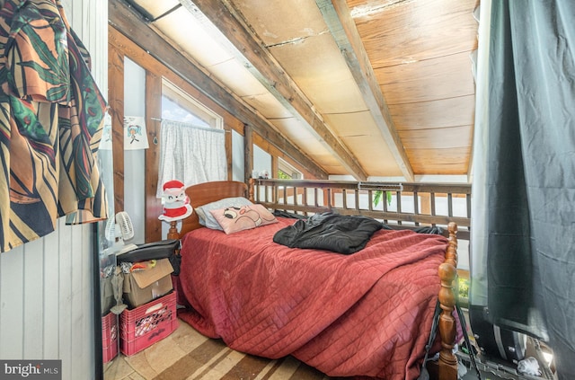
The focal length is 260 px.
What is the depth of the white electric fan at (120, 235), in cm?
176.7
